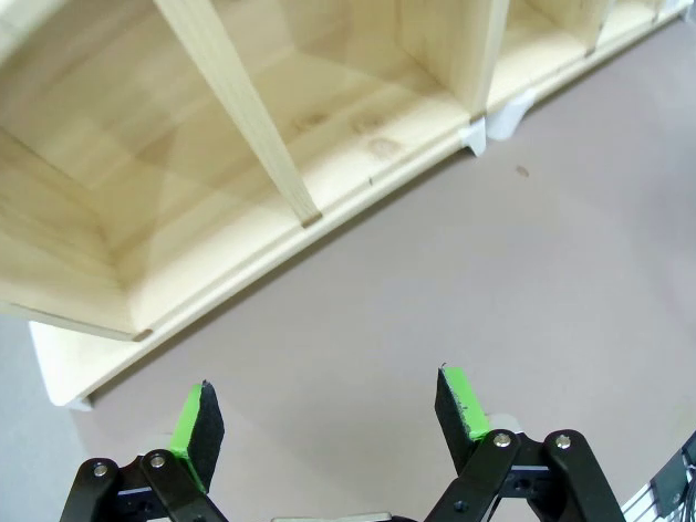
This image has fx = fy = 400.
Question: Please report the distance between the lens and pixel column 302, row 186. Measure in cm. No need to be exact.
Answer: 29 cm

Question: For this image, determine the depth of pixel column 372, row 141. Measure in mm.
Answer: 343 mm

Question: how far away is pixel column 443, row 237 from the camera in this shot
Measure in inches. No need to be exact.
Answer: 15 in

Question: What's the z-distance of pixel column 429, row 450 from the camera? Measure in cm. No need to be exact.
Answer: 33 cm

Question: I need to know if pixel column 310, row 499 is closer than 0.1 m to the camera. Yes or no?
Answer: no

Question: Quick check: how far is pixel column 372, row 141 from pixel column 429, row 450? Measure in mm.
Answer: 283 mm

